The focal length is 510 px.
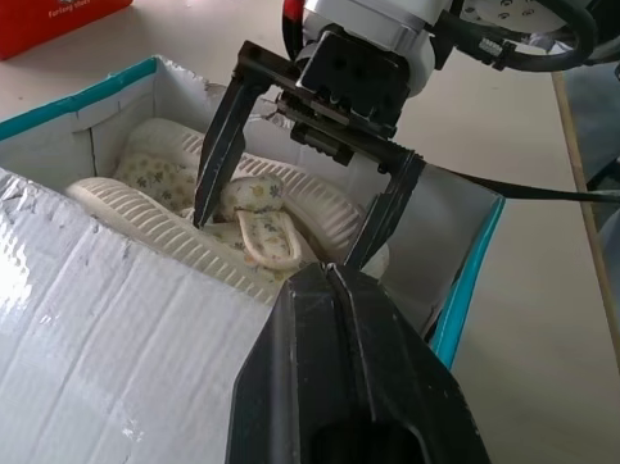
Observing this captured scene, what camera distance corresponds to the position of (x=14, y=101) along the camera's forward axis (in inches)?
15.70

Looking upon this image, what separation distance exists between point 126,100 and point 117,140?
0.92 inches

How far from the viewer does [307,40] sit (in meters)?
0.216

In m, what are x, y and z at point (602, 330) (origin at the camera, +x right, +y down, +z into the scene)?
(0.186, 0.063, 0.324)

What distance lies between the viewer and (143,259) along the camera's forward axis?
0.598 feet

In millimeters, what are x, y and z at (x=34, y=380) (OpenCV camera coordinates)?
(-102, 55, 178)

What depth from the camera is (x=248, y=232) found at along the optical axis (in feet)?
0.752

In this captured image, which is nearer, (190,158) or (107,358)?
(107,358)

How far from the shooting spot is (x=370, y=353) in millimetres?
64

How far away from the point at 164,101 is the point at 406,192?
0.559 ft

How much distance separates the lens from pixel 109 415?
0.170m

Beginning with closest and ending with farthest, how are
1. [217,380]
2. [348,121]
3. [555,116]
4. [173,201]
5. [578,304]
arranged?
[217,380] → [348,121] → [173,201] → [578,304] → [555,116]

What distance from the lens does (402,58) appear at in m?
0.201

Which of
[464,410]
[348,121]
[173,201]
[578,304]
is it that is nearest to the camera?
[464,410]

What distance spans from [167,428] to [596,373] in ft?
0.834

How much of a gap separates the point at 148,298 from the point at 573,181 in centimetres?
40.8

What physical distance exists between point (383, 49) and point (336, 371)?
161mm

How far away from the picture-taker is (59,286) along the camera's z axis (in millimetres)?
186

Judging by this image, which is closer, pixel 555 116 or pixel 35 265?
pixel 35 265

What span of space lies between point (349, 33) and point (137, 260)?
11.6 centimetres

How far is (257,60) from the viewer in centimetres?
21.5

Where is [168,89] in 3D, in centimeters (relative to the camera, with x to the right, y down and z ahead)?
(-8.6, -8.7, 30.7)
